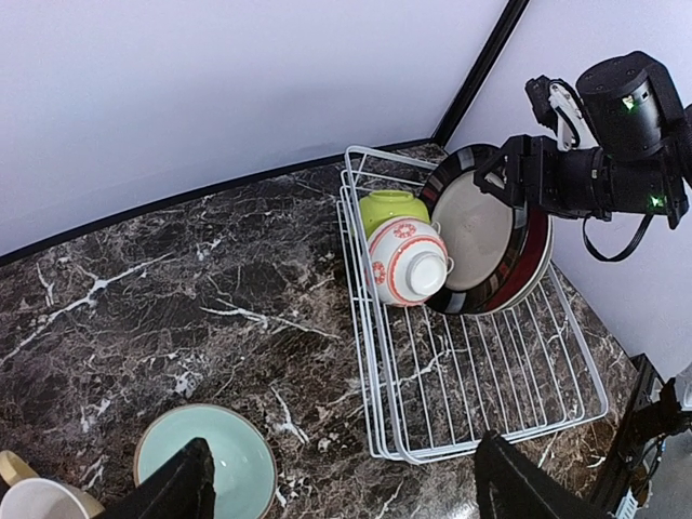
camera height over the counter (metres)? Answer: Around 0.387 metres.
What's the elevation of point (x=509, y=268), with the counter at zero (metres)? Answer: Around 0.161 metres.
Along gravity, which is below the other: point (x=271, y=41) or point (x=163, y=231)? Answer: Point (x=163, y=231).
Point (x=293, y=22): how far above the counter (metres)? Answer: Around 0.245 metres.
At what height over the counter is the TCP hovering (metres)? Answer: Around 0.287 metres.
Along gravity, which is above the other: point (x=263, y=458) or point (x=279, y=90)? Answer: Point (x=279, y=90).
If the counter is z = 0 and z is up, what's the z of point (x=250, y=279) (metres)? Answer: Around 0.000 metres.
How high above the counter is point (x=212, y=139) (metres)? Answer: Around 0.072 metres.
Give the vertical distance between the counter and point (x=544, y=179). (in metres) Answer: Around 0.272 metres.
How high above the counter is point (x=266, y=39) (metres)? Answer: Around 0.221 metres.
